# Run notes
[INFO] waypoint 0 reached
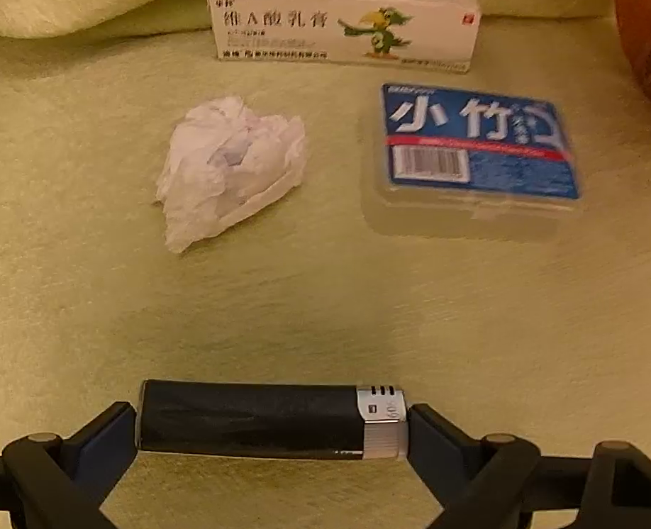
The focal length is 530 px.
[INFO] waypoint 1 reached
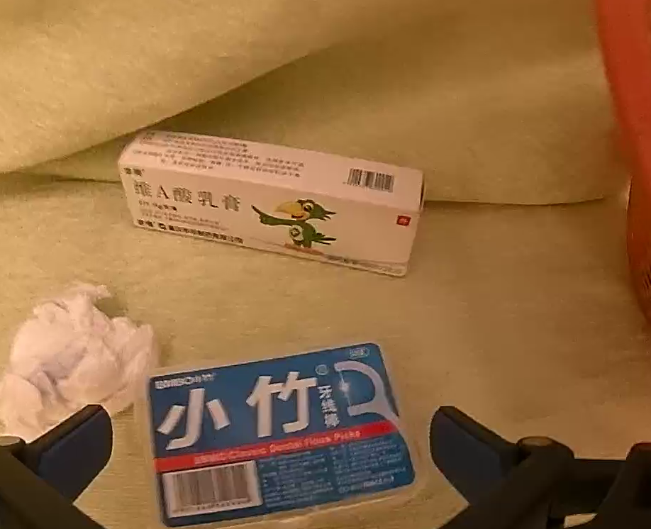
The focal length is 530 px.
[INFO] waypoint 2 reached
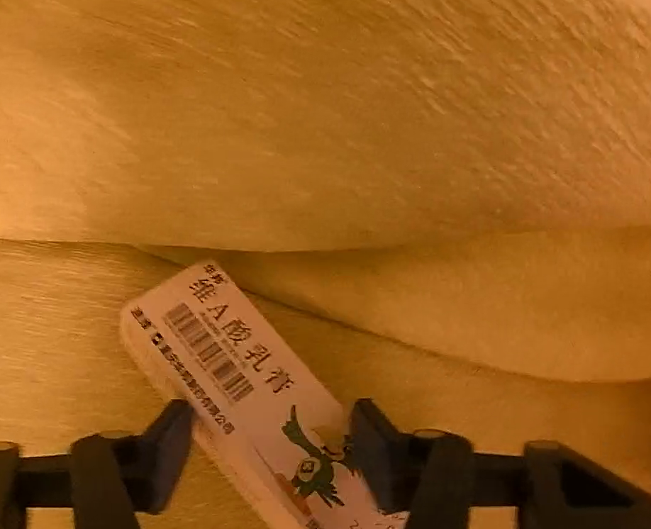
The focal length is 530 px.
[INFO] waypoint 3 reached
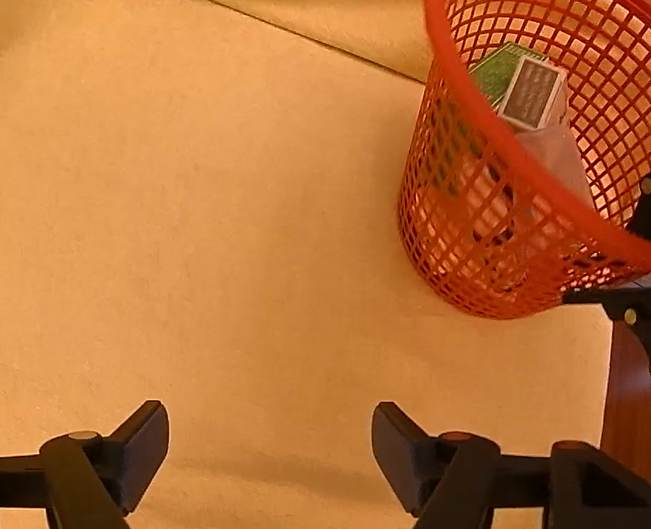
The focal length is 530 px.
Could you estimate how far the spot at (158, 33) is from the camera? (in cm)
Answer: The spot at (158, 33) sits about 38.1 cm away.
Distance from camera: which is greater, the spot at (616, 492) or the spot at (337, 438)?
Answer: The spot at (337, 438) is the farther one.
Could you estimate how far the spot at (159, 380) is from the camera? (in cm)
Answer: The depth is 27.1 cm.
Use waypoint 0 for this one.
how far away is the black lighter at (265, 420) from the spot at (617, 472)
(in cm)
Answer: 9.1 cm or so.
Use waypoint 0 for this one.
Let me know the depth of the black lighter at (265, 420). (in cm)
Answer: Around 13.9 cm.
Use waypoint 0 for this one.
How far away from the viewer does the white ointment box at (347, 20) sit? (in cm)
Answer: Its depth is about 22.9 cm.
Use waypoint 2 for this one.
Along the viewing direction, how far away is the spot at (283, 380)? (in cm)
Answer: It's 14.5 cm away.
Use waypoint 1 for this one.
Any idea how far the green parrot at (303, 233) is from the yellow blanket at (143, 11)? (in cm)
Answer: 10.5 cm
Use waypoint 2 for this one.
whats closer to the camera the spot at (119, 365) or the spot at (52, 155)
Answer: I'd say the spot at (52, 155).
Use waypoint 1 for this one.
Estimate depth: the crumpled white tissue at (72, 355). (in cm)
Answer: The camera is 16.3 cm from the crumpled white tissue at (72, 355).
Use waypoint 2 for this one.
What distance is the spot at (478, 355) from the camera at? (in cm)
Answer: Around 17.4 cm.
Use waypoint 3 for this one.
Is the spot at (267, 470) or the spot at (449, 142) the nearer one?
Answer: The closer one is the spot at (449, 142).
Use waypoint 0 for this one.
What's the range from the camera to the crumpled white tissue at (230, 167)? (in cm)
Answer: That's 19.2 cm.
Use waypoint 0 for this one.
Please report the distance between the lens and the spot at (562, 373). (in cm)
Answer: Somewhere near 17.1 cm.
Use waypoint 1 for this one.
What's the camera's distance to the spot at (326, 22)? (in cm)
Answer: The spot at (326, 22) sits about 18.2 cm away.
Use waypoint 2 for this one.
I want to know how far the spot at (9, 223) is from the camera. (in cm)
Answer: It's roughly 14.6 cm from the lens.
